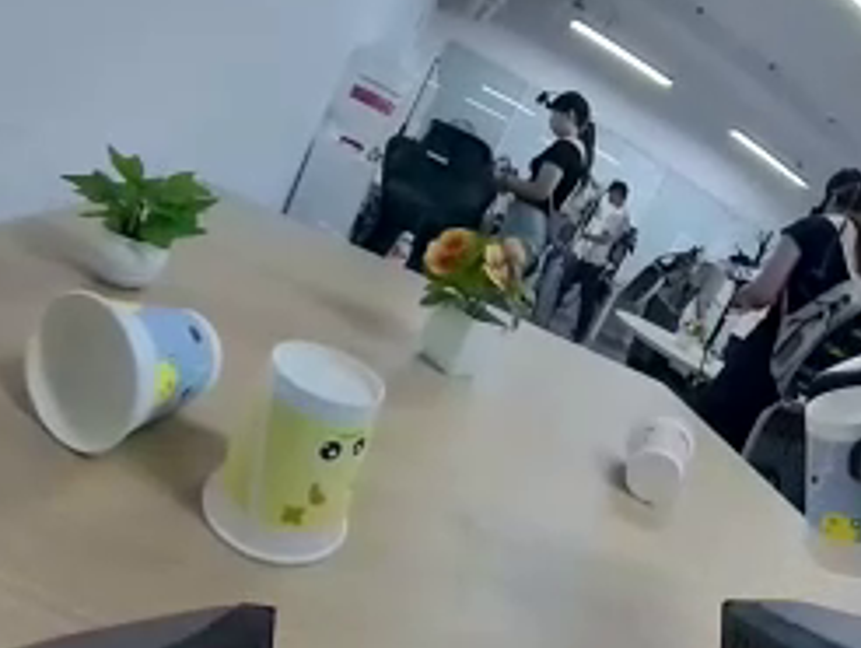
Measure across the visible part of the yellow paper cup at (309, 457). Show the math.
Actual size ≈ 5.5 cm
Endpoints: (236, 438), (358, 470)
Size in pixels = √((358 − 236)² + (470 − 438)²) = 126 px
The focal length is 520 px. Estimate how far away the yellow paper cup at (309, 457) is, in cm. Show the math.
Distance from the camera = focal length × actual size / size in pixels = 520 × 5.5 / 126 = 22.7 cm
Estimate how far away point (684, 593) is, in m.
0.36
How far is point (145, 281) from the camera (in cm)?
37.4
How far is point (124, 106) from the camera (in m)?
0.55
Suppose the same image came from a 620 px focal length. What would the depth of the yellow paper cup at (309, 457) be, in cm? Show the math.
Distance from the camera = focal length × actual size / size in pixels = 620 × 5.5 / 126 = 27.1 cm
